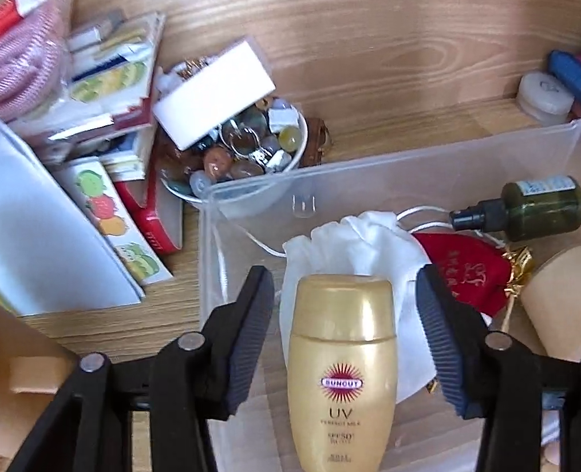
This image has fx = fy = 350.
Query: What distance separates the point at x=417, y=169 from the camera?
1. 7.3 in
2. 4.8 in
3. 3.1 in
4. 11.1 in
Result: 1
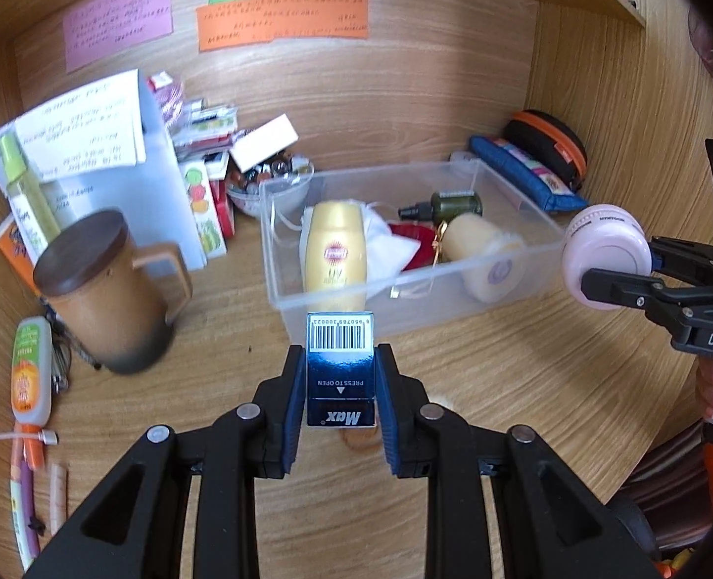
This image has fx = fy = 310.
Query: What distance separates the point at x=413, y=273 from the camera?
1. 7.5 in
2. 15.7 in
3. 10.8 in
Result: 1
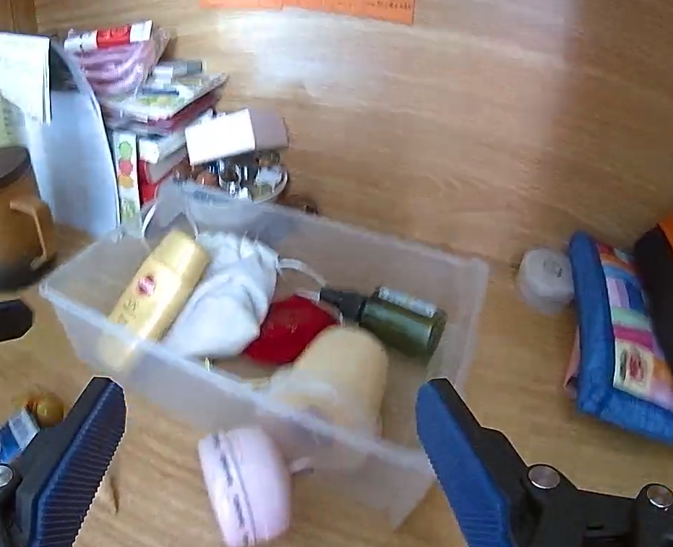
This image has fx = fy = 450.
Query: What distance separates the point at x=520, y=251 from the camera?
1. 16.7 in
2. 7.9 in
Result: 1
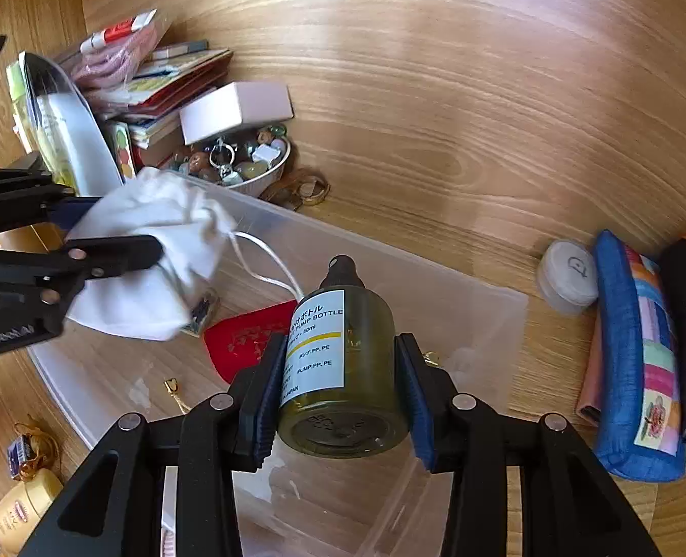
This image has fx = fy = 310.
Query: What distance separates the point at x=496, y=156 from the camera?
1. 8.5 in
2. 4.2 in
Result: 1
